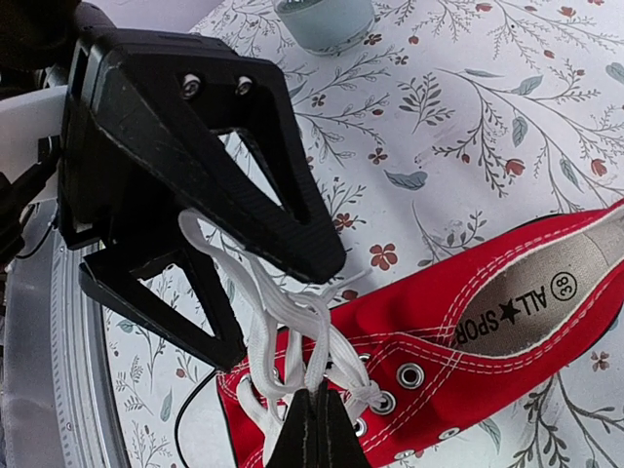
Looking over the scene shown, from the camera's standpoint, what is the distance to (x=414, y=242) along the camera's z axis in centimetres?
17.9

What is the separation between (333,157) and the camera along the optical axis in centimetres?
22.8

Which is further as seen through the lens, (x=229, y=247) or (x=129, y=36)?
(x=229, y=247)

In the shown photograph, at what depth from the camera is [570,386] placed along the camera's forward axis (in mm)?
112

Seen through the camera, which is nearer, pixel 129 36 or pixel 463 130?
pixel 129 36

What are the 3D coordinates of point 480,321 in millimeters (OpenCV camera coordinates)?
(75, 40, 132)

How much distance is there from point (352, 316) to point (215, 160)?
3.37 inches

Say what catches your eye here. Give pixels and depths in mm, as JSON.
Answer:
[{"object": "eyelets", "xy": [409, 373], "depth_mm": 105}]

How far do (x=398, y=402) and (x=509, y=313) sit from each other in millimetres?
65

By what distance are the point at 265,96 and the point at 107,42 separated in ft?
0.17

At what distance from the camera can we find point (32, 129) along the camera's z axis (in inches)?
3.41

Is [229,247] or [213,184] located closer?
[213,184]

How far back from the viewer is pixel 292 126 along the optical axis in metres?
0.10

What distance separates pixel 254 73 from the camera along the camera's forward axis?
9.9 centimetres

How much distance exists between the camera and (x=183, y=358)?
228mm

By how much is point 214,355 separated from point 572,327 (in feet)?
0.43

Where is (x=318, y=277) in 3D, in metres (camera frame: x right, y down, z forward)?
(0.001, 0.012, 0.083)

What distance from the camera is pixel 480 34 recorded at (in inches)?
8.10
